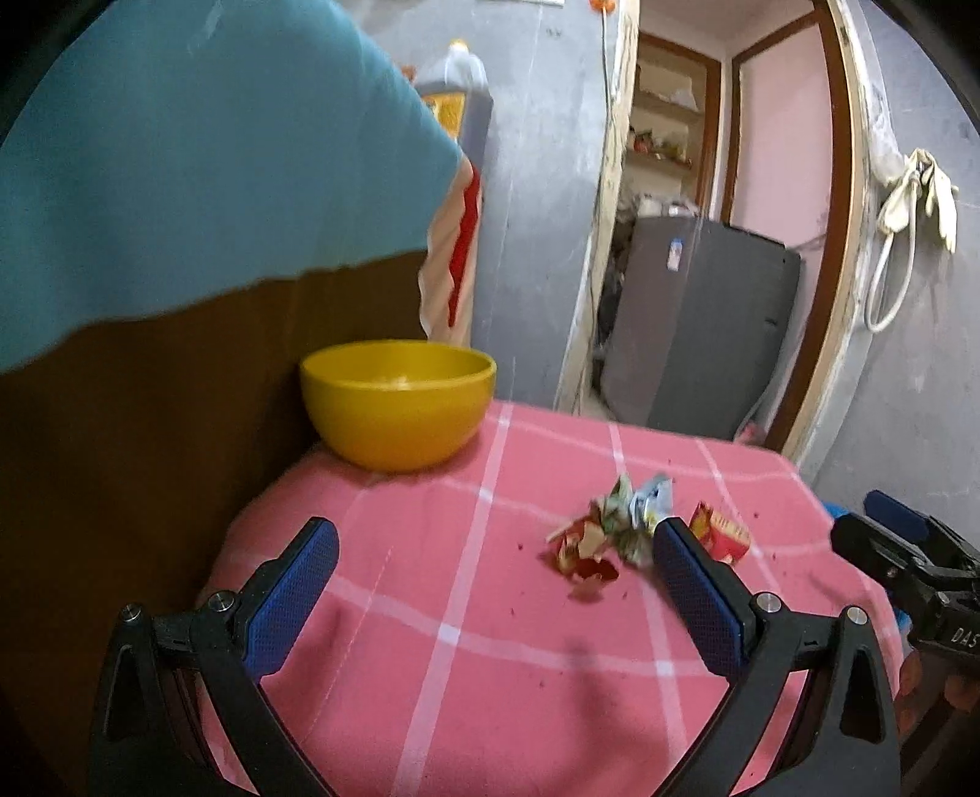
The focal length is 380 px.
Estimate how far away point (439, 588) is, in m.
0.165
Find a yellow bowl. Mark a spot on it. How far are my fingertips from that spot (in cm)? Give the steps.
Where the fingertips would meet: at (490, 511), depth ≈ 13.1 cm
Yellow bowl: at (392, 405), depth ≈ 19.9 cm
Ahead = object depth − fingertip depth = 19.9 − 13.1 = 6.8 cm
Right of the fingertips ≈ -5.3 cm
Down from the fingertips ≈ -3.9 cm
Straight-line distance = √(ahead² + right² + down²) = √(6.8² + (-5.3)² + (-3.9)²) = 9.5 cm
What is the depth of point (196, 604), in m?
0.120
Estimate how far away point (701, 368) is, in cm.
109.9
